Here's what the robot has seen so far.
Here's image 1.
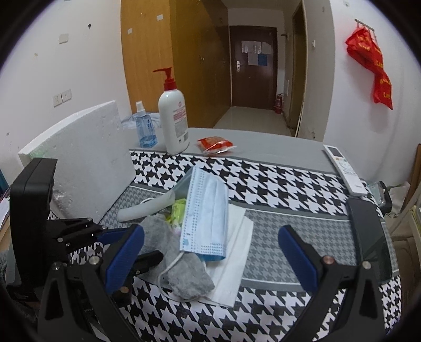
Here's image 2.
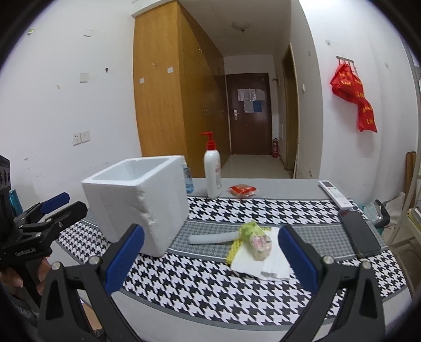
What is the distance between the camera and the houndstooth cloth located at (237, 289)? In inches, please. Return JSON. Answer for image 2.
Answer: {"estimate_in": 8.3}
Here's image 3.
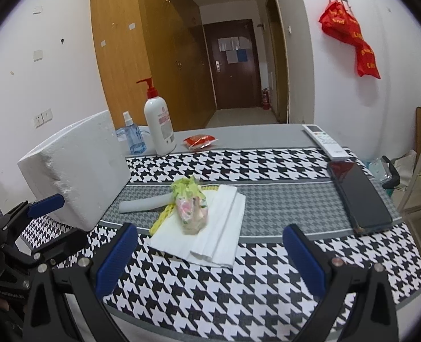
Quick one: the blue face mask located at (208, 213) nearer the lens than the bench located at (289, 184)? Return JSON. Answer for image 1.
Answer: {"estimate": true}
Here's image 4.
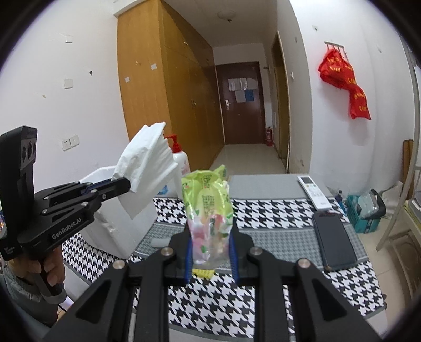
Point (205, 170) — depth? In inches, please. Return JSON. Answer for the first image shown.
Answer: {"estimate_in": 12.5}
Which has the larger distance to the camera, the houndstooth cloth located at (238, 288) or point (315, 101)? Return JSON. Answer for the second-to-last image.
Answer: {"estimate": "point (315, 101)"}
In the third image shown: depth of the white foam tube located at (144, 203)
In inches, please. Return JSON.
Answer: {"estimate_in": 10.5}
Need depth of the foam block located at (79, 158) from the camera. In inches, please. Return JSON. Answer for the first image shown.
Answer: {"estimate_in": 6.7}
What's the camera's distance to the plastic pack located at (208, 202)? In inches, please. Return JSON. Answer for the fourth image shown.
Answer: {"estimate_in": 4.5}
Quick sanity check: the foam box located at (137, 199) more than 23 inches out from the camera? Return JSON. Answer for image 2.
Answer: {"estimate": false}
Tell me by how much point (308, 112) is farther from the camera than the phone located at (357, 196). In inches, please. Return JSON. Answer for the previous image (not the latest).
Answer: {"estimate_in": 40.6}
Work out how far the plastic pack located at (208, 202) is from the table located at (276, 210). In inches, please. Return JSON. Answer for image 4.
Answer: {"estimate_in": 13.1}
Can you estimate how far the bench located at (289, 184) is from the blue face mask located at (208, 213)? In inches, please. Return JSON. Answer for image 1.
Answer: {"estimate_in": 7.2}
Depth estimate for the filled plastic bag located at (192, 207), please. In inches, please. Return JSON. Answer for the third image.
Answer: {"estimate_in": 8.0}
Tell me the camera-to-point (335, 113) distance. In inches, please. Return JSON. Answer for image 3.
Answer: {"estimate_in": 40.8}
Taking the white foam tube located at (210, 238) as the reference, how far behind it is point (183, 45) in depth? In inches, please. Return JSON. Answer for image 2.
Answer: {"estimate_in": 37.9}
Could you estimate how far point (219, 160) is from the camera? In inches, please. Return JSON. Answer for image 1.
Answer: {"estimate_in": 13.3}
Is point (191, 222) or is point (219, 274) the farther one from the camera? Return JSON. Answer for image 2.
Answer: {"estimate": "point (191, 222)"}
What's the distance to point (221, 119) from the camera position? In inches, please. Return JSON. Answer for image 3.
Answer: {"estimate_in": 124.6}
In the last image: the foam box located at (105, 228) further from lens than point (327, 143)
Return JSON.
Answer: {"estimate": false}
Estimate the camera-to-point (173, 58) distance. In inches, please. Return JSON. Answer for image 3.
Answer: {"estimate_in": 65.3}
